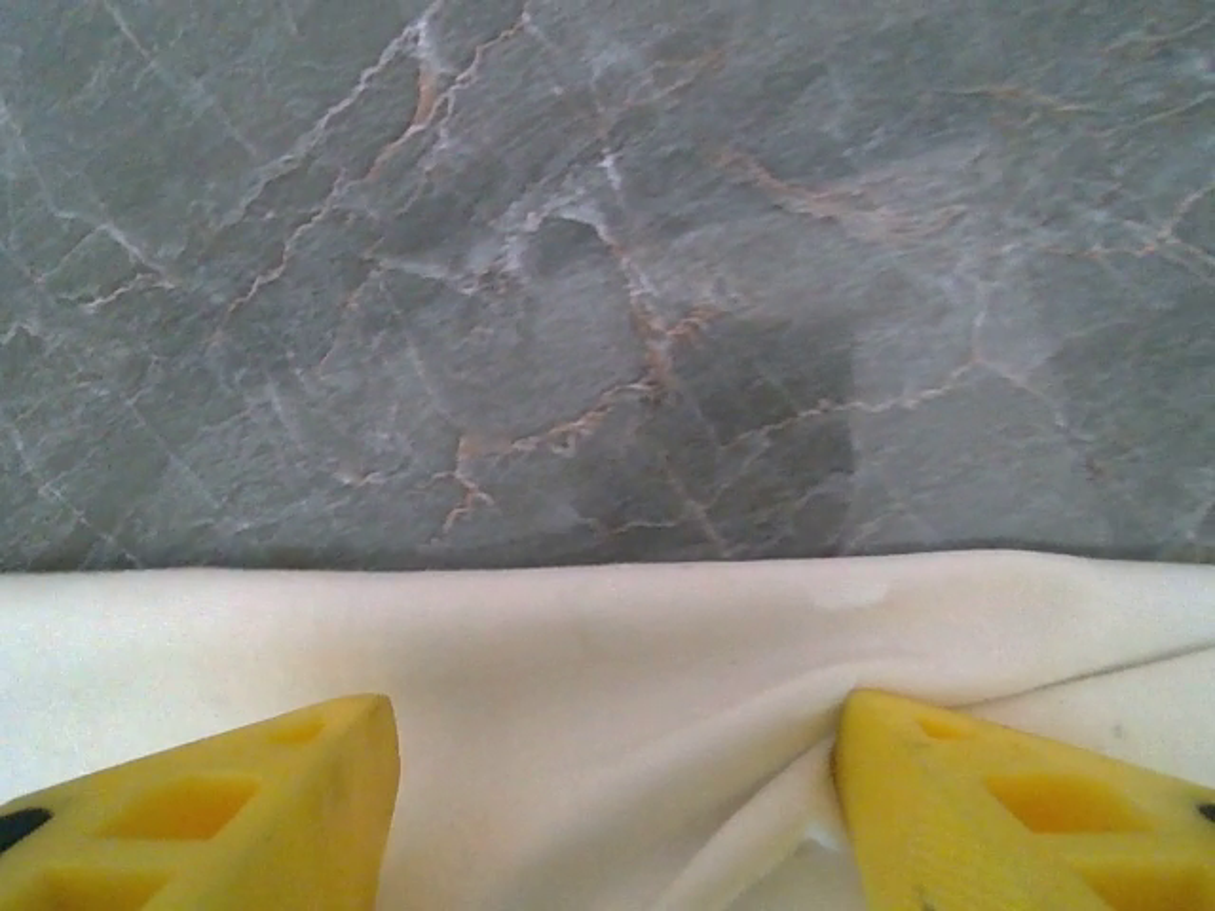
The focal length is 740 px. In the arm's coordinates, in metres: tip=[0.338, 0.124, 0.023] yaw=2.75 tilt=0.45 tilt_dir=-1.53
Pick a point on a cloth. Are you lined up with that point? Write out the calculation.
Cloth: at (617, 729)
Where the gripper would land: (626, 711)
Gap right in the image: about -0.001 m
Gap up in the image: about -0.002 m
Image right, in the arm's axes = (cos(yaw), sin(yaw)) = (cos(2.75), sin(2.75)) = (-0.924, 0.382)
Image up, in the arm's axes = (-sin(yaw), cos(yaw)) = (-0.382, -0.924)
Move = gap right * image right + gap up * image up = -0.001 * (-0.924, 0.382) + (-0.002) * (-0.382, -0.924) = (0.002, 0.001) m
Target = tip + move = (0.338, 0.124) + (0.002, 0.001) = (0.340, 0.125) m
Distance to move = sqrt(0.002^2 + 0.001^2) = 0.002 m
Lined up (within 0.02 m)? 0.002 < 0.02, so yes
